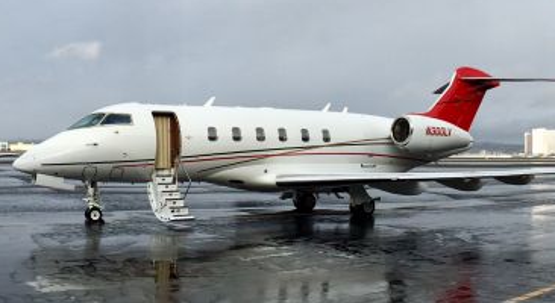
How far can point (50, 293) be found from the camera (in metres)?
9.25

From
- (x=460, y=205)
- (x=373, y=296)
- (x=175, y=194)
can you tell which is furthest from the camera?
(x=460, y=205)

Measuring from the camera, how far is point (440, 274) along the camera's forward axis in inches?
447

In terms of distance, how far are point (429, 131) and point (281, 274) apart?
1427 centimetres

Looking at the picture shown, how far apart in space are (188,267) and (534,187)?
117 ft

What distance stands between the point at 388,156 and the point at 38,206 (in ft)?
39.6

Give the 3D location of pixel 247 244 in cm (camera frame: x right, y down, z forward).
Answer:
(-62, 193, 1472)

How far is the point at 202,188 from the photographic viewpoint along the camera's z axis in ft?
121

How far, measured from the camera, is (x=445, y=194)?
34.1m

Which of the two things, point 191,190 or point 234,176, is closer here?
point 234,176

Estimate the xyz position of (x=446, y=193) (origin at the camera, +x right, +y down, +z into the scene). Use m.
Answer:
(8.24, 2.01, 35.35)

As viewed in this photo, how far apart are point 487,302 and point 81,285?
17.9ft

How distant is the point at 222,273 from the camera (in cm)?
1114

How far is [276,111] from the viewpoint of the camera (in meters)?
21.7

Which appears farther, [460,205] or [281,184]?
[460,205]

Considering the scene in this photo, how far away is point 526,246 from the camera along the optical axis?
49.6ft

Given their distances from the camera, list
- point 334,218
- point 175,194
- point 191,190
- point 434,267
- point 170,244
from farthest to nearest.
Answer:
point 191,190, point 334,218, point 175,194, point 170,244, point 434,267

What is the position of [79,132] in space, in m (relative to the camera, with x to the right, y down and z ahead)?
(-5.09, -0.48, 17.83)

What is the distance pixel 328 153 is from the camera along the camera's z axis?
22.3m

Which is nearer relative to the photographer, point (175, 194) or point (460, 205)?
point (175, 194)

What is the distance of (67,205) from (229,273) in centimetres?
1567

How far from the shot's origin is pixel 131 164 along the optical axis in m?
18.2

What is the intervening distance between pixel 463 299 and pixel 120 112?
11.5 metres
